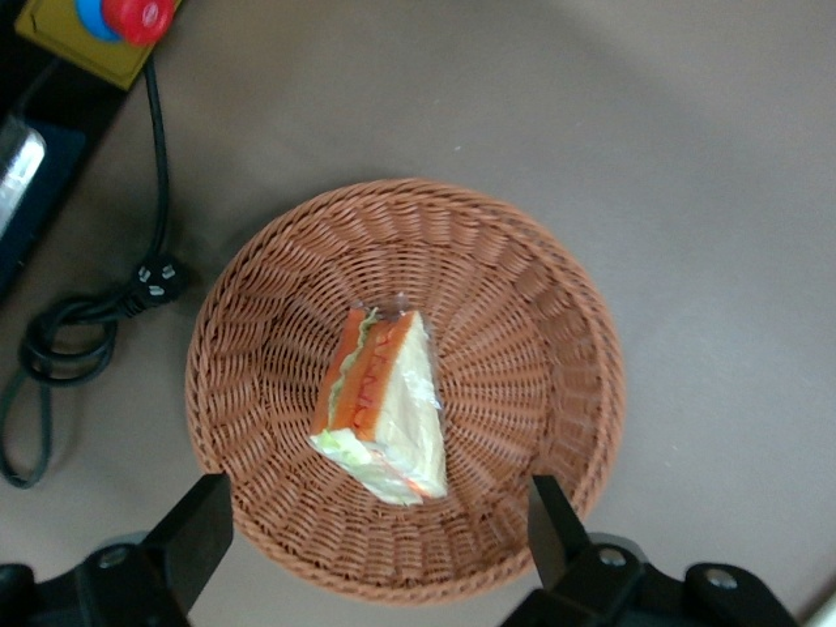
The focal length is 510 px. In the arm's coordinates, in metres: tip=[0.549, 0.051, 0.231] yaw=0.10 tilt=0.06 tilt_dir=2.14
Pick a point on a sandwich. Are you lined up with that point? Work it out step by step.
Sandwich: pixel (375, 425)
Where the gripper would land: (406, 382)
Gap right in the picture ≈ -0.013 m
Gap up in the picture ≈ -0.013 m
Picture right, in the arm's axes = (cos(yaw), sin(yaw)) = (cos(0.10), sin(0.10)) = (0.995, 0.100)
Picture up, in the arm's axes = (-sin(yaw), cos(yaw)) = (-0.100, 0.995)
Move = gap right × picture right + gap up × picture up = -0.013 × (0.995, 0.100) + (-0.013) × (-0.100, 0.995) = (-0.012, -0.014) m
Goal = tip + move = (0.549, 0.051) + (-0.012, -0.014) = (0.537, 0.037) m
Distance to move = √((-0.012)² + (-0.014)²) = 0.018 m
Lined up (within 0.02 m)? 0.018 < 0.02, so yes
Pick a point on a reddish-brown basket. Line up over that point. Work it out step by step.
Reddish-brown basket: pixel (527, 342)
Where the gripper would land: (406, 382)
Gap right in the picture ≈ 0.085 m
Gap up in the picture ≈ 0.012 m
Picture right, in the arm's axes = (cos(yaw), sin(yaw)) = (cos(0.10), sin(0.10)) = (0.995, 0.100)
Picture up, in the arm's axes = (-sin(yaw), cos(yaw)) = (-0.100, 0.995)
Move = gap right × picture right + gap up × picture up = 0.085 × (0.995, 0.100) + 0.012 × (-0.100, 0.995) = (0.083, 0.020) m
Goal = tip + move = (0.549, 0.051) + (0.083, 0.020) = (0.632, 0.071) m
Distance to move = √(0.083² + 0.020²) = 0.085 m
Lined up to begin with (within 0.02 m)? 0.085 ≥ 0.02, so no
